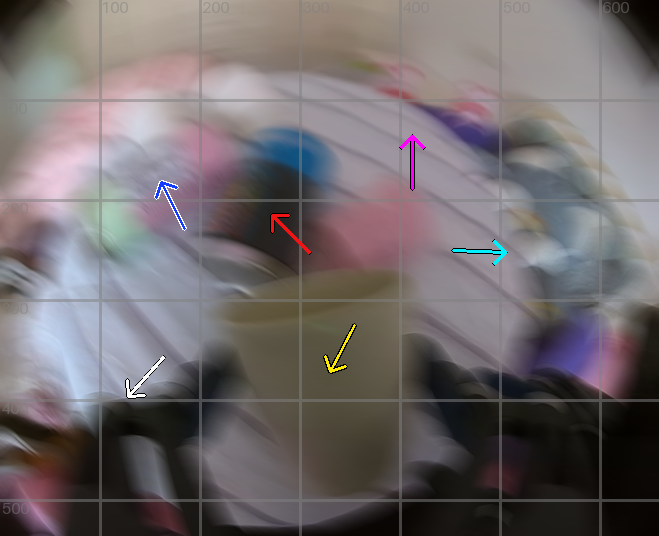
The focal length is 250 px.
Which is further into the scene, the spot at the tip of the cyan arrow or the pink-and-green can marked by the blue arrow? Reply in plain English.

Probably the spot at the tip of the cyan arrow.

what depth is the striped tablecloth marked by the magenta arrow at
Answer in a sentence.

I'd say 28.2cm.

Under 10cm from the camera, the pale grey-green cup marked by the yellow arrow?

Yep.

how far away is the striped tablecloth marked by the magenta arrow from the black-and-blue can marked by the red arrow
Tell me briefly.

Estimated: 25.1cm.

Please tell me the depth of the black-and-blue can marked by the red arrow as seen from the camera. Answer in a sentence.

It's 13.4cm away.

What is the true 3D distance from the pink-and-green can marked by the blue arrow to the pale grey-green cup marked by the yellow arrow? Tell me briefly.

Straight line: 16.5cm.

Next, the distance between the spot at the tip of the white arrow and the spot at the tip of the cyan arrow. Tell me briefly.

About 36.1cm apart.

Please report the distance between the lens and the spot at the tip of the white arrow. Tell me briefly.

Estimated at 12.3cm.

